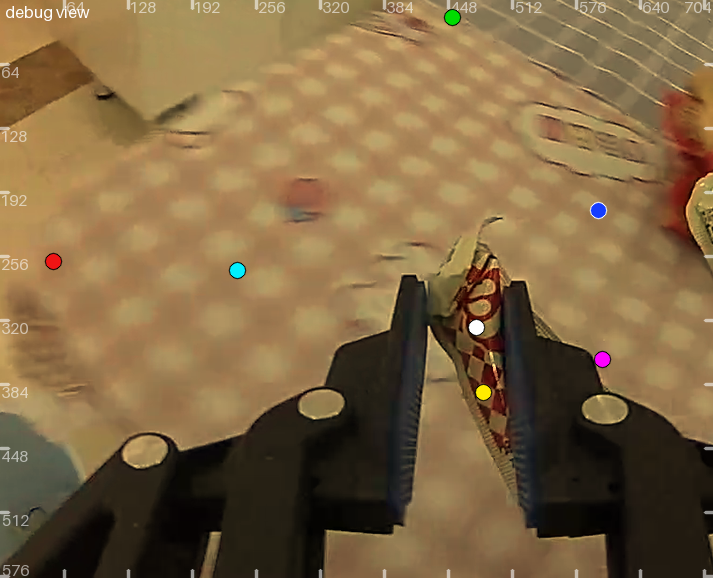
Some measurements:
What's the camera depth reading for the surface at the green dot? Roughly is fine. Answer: 36 cm.
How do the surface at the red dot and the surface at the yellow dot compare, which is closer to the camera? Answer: The surface at the yellow dot.
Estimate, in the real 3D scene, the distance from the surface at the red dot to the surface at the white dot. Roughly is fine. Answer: 17 cm.
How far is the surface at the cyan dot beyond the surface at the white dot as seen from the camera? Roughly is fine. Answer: 11 cm.
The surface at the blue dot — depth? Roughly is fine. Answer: 27 cm.
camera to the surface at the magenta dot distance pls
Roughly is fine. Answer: 22 cm.
